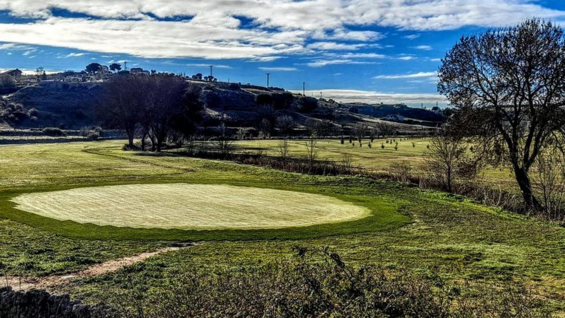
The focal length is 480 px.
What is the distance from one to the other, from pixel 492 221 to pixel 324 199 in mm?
8943

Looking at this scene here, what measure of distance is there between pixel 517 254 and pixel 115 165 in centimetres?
4046

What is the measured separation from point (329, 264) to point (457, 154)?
83.0ft

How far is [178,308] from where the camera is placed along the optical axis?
7715 millimetres

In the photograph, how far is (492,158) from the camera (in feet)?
98.3

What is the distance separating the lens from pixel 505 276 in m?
12.3

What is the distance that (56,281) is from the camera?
11273 mm

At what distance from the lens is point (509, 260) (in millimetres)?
13914

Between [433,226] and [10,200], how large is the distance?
20.1m

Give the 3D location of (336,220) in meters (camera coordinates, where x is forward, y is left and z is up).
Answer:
(20.47, -2.28, -2.59)

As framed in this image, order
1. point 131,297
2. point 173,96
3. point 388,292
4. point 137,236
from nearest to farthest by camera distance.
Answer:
point 388,292 → point 131,297 → point 137,236 → point 173,96

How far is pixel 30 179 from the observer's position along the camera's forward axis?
34094 mm

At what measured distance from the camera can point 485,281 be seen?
1177cm

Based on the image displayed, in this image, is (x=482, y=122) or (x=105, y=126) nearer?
(x=482, y=122)

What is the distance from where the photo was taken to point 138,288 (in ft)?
35.1

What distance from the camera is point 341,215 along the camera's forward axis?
2178 centimetres

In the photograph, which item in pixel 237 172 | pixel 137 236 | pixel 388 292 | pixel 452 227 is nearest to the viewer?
pixel 388 292

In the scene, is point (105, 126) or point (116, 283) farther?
point (105, 126)

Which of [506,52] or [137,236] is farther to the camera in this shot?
[506,52]

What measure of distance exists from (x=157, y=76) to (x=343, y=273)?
220 feet

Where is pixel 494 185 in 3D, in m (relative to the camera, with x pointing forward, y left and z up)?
(37.25, -16.27, -2.06)

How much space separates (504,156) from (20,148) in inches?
2567

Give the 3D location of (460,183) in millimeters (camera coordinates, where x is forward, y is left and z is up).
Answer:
(35406, -12991, -1789)
